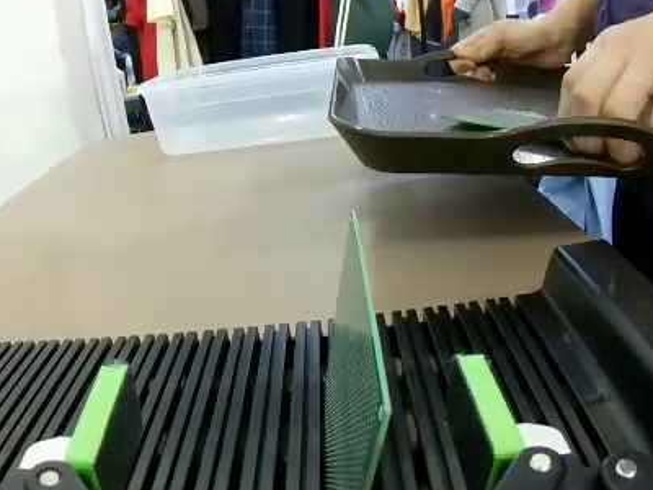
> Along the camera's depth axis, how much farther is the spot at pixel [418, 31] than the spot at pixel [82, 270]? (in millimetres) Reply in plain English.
With the spot at pixel [82, 270] set to zero depth, the spot at pixel [418, 31] sits at 3303 millimeters.
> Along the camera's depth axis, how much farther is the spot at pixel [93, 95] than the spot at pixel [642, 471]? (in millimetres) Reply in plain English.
With the spot at pixel [642, 471] set to zero depth, the spot at pixel [93, 95] sits at 1891 millimeters.
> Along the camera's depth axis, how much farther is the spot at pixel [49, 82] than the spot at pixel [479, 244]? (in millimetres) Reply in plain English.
With the spot at pixel [479, 244] set to zero depth, the spot at pixel [49, 82] sits at 1398 millimeters.
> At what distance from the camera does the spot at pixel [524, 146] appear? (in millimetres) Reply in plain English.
The distance between the camera and the spot at pixel [524, 146] comes out to 338 millimeters.
